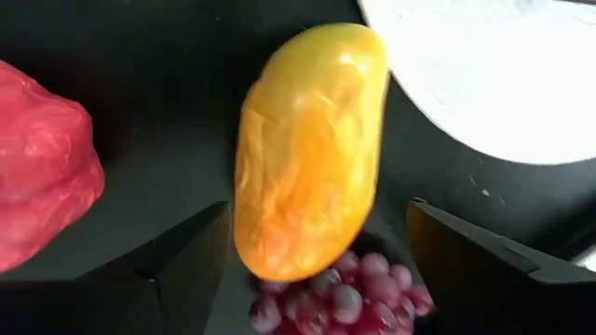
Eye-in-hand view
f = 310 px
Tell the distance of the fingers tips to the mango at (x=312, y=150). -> Approx. 0.026 m
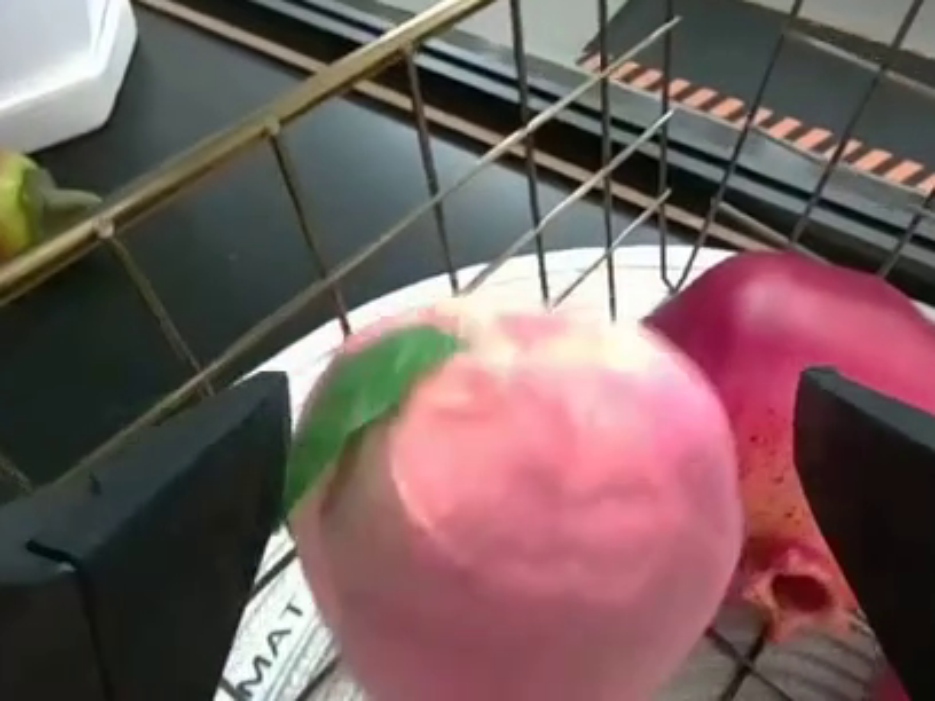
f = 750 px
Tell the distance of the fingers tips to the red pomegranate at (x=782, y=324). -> Approx. 0.068 m
